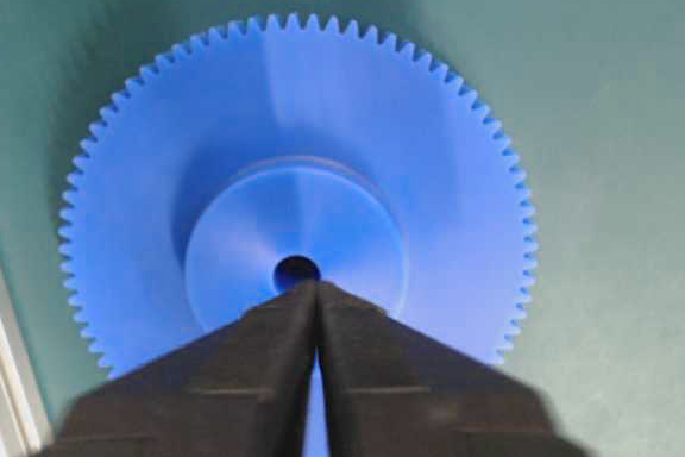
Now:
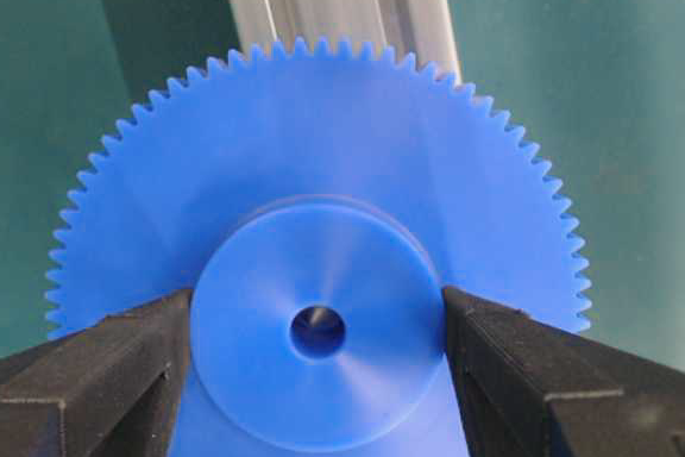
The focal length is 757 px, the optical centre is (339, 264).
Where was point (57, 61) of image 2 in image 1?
out of view
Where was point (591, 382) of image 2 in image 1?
on the gripper
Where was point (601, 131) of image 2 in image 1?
out of view
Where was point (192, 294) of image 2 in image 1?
moved
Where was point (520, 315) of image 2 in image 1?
on the gripper
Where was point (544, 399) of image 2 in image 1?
on the gripper
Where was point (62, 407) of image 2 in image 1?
on the gripper
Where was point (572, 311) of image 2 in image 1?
moved
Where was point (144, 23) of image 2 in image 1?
out of view
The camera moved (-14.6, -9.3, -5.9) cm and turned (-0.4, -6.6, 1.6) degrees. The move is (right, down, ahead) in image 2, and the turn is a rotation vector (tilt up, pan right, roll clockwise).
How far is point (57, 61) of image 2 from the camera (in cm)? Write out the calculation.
Same point in image 1: out of view, so can't triangulate
Estimated depth ≈ 25.3 cm
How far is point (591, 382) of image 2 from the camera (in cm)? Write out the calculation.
Same point in image 1: it moves with the camera, so can't triangulate
Estimated depth ≈ 10.1 cm
